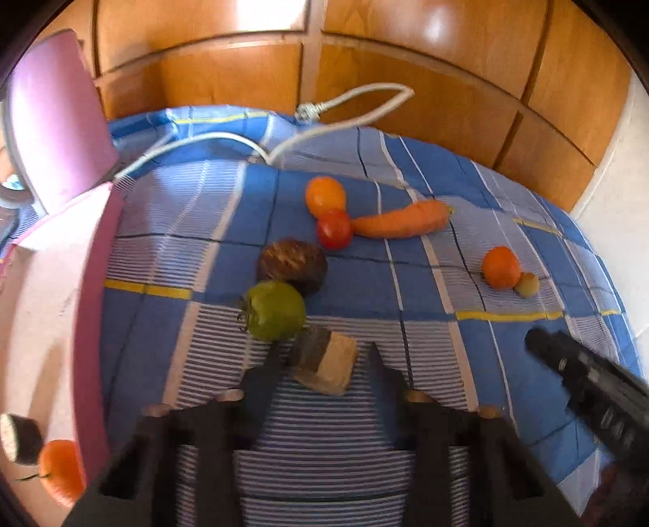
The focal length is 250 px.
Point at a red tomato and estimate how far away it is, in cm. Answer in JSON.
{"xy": [334, 229], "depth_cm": 17.0}
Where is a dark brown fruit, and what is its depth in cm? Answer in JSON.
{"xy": [292, 266], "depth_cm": 14.1}
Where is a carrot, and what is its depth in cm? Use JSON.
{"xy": [402, 219], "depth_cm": 19.1}
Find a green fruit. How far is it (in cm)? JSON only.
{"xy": [276, 310], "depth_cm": 11.7}
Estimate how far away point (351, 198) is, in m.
0.217
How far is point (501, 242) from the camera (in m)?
0.224
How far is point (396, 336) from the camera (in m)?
0.146
